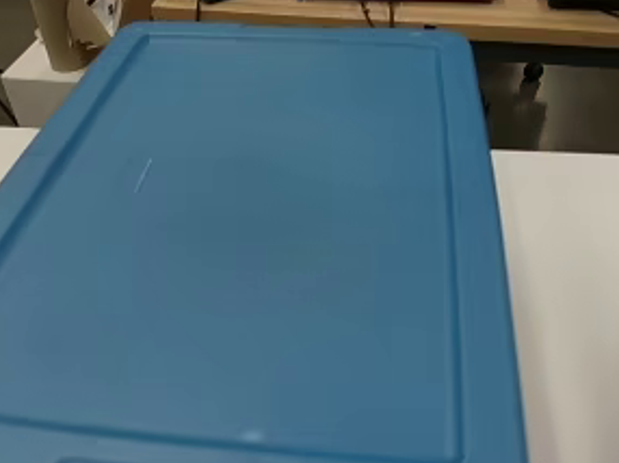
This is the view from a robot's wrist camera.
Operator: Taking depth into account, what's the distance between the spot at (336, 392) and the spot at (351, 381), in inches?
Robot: 0.4
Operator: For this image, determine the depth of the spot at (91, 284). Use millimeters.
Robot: 414
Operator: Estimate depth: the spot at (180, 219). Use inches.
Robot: 18.4
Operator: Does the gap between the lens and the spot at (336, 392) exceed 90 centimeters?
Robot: no
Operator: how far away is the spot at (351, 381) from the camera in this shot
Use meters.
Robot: 0.364
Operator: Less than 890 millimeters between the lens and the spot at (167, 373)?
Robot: yes
